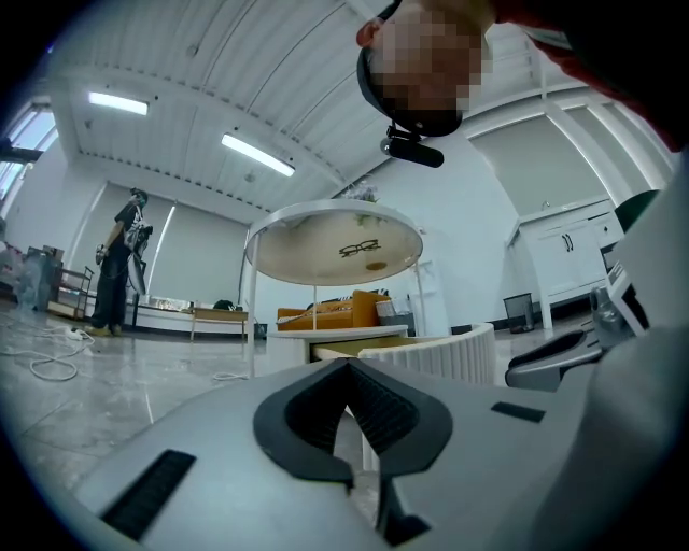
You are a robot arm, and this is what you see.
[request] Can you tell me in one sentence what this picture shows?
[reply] A fisheye view past a gripper's black jaws shows a bright white room with a round table, an orange sofa, a person standing on the left and another person leaning in at the top with a device on their head.
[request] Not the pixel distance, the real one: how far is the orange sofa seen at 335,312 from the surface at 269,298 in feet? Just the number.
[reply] 7.2
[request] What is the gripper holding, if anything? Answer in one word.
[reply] Nothing
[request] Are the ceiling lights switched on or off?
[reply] The ceiling lights are switched on.
